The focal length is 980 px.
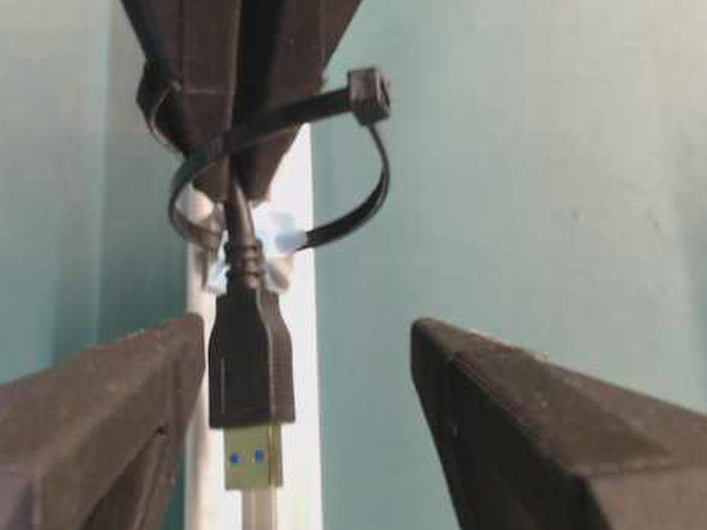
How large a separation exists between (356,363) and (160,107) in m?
0.094

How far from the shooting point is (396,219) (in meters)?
0.264

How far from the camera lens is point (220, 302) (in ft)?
0.622

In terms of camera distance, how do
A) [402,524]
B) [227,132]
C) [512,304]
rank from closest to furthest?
[227,132], [402,524], [512,304]

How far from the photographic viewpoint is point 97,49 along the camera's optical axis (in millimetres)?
262

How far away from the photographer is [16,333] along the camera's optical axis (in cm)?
23.1

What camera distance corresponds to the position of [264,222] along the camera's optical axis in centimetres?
21.9

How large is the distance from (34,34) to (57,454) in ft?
0.667

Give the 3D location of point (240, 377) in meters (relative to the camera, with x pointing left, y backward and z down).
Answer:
(0.021, -0.179, 0.021)

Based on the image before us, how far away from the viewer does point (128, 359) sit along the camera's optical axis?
0.119 meters

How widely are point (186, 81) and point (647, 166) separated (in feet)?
0.520

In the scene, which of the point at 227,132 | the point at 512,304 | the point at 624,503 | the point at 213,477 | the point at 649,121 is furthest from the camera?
the point at 649,121

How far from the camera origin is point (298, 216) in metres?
0.226

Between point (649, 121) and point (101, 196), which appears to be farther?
point (649, 121)

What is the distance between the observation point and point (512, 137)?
28.0cm

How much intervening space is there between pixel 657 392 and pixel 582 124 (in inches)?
3.11

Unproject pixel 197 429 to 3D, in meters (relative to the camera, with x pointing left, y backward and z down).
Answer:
(0.034, -0.207, 0.035)

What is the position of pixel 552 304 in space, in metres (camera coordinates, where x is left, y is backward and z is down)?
(-0.053, -0.265, 0.011)

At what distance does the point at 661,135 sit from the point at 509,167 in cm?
4.9

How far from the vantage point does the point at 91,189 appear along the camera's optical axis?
0.248 m

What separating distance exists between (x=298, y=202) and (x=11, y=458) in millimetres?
153

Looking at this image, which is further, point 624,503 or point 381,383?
point 381,383

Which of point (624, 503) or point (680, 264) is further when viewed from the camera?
point (680, 264)
